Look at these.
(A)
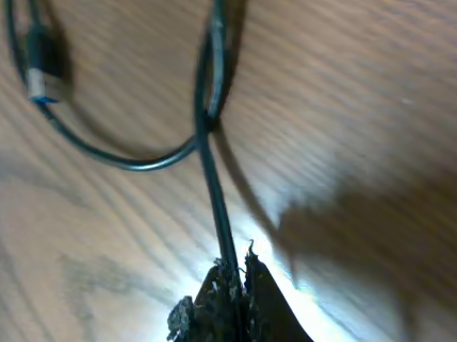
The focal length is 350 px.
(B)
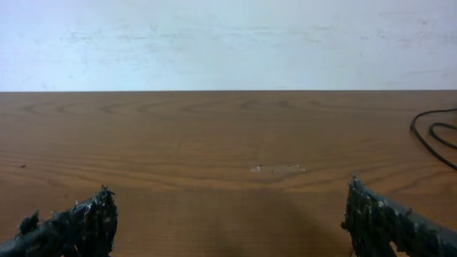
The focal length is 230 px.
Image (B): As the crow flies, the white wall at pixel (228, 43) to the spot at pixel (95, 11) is 31.9 cm.
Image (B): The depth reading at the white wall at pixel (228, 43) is 55.6 cm.
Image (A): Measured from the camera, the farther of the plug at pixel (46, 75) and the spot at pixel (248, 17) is the plug at pixel (46, 75).
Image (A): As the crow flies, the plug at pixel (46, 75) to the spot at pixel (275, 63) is 10.1 cm.
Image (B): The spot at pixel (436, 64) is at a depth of 55.7 cm.
